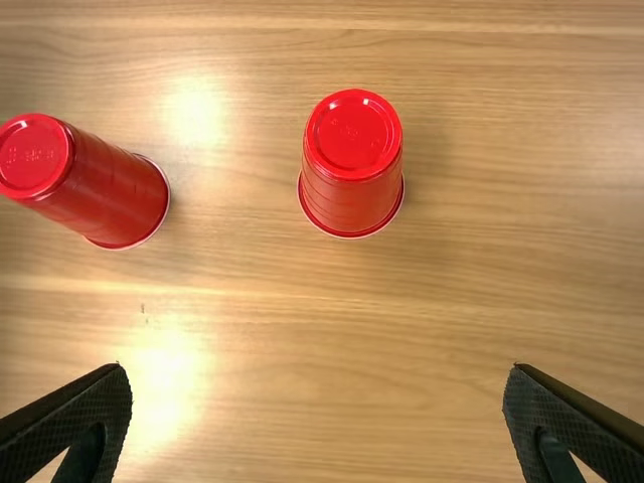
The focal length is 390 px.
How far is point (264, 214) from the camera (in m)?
0.362
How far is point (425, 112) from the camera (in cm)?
36.9
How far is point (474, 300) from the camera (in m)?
0.338
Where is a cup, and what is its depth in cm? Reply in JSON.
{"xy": [104, 191], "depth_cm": 29.7}
